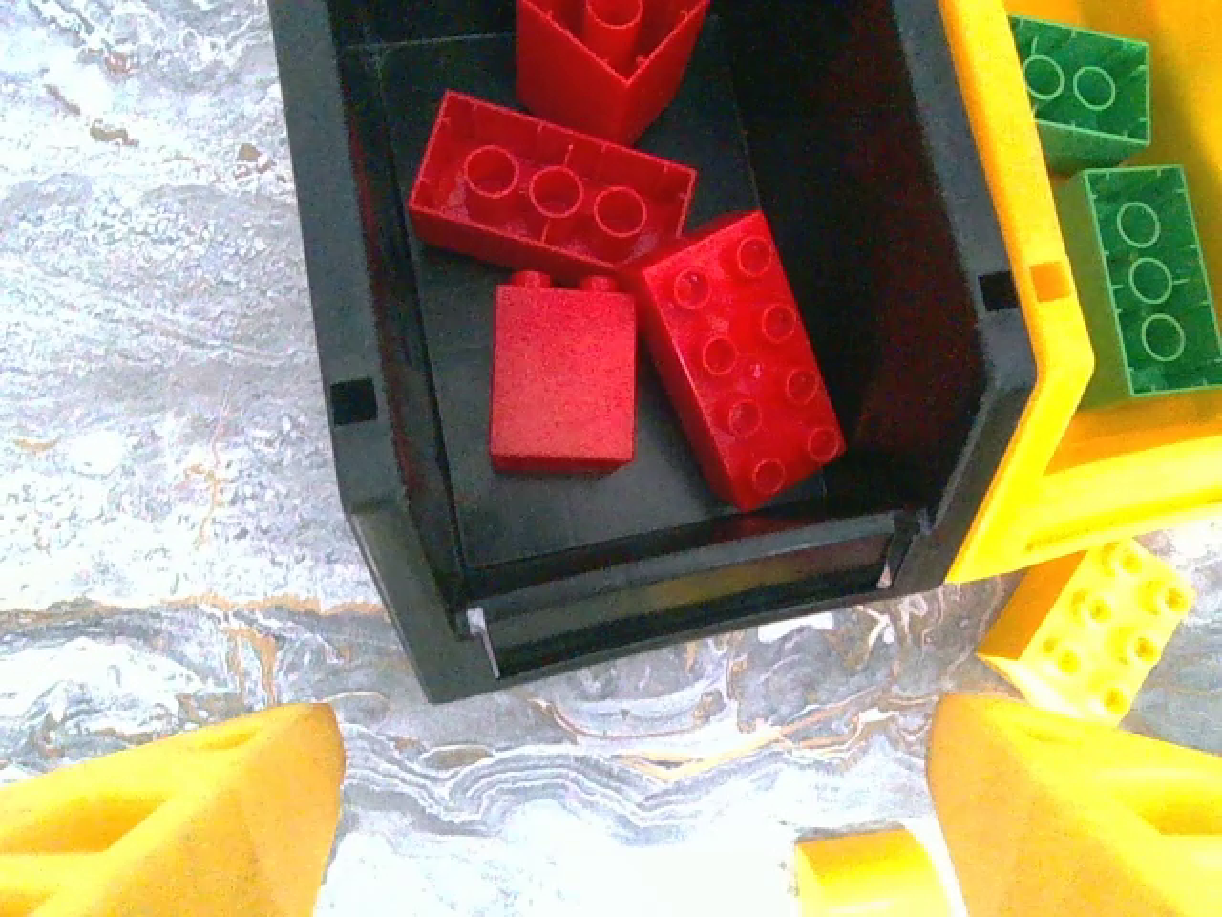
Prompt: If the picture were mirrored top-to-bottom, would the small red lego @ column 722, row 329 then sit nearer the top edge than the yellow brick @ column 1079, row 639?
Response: No

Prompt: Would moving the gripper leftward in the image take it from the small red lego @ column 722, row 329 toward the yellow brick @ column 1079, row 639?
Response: No

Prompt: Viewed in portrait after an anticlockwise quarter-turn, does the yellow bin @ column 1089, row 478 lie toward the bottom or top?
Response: Top

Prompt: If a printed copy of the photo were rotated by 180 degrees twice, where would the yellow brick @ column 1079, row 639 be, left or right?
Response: Right

